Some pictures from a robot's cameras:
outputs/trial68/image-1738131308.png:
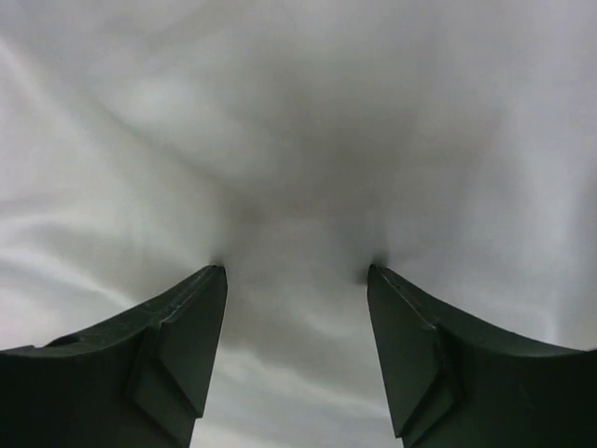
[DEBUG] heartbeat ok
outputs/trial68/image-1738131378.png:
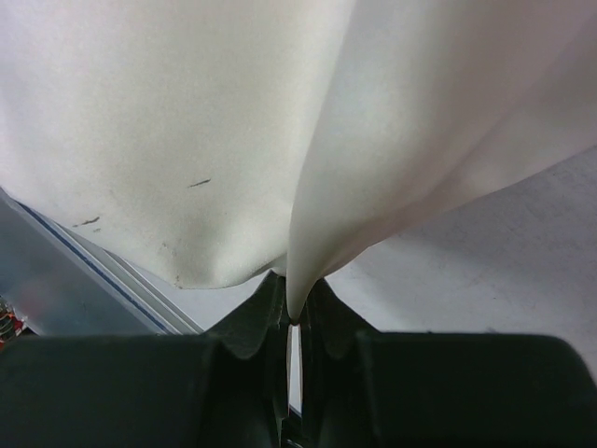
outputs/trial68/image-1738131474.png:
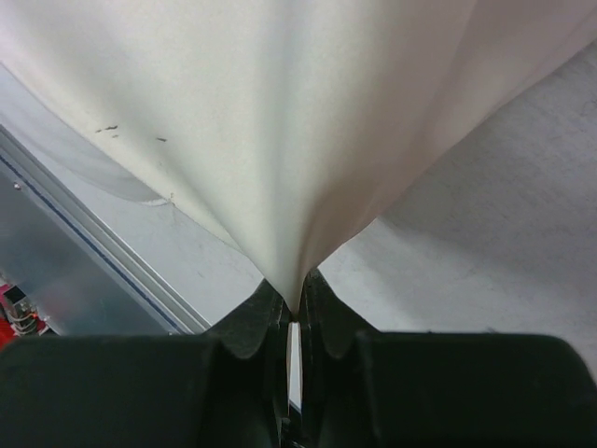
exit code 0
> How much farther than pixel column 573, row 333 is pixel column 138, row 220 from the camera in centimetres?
15.6 centimeters
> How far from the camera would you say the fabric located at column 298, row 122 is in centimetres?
11.4 centimeters
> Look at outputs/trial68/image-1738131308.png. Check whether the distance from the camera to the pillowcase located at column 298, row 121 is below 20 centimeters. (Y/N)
Y
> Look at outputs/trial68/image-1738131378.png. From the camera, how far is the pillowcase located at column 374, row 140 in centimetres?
10.9 centimeters
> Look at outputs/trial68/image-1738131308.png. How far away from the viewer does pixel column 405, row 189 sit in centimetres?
12.2 centimeters
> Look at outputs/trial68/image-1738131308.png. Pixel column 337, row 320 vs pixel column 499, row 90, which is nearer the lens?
Pixel column 499, row 90
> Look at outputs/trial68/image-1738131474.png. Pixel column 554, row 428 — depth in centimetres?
2.8 centimeters
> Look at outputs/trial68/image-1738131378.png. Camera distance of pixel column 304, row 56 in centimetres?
12.3 centimeters
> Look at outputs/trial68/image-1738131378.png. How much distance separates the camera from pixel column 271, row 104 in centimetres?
13.4 centimeters
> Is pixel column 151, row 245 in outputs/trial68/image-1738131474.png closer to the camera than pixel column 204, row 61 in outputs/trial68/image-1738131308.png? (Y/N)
N
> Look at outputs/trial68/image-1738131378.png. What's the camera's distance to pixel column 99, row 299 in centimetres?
41.5 centimeters
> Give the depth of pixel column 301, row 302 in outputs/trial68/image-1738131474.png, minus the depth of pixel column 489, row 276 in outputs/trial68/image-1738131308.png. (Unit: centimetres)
-3.1 centimeters
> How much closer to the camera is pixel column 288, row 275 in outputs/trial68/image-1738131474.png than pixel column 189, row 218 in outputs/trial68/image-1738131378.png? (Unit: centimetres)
4.3 centimeters
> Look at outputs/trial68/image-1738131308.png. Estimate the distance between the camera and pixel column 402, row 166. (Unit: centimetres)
11.7 centimeters
